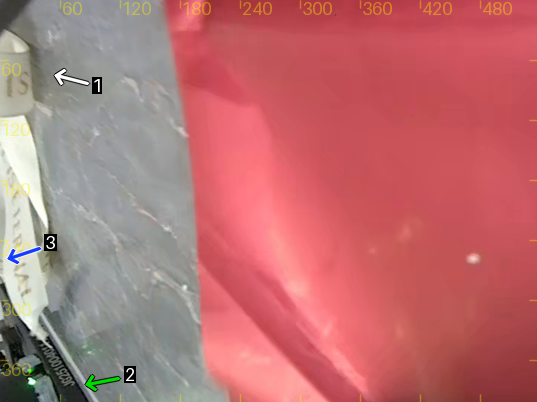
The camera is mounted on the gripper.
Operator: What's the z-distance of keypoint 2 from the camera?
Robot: That's 32.4 centimetres.
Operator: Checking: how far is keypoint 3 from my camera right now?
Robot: That's 30.4 centimetres.
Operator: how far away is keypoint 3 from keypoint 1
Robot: It comes to 12.2 centimetres.
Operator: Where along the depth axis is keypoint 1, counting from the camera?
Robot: That's 22.2 centimetres.
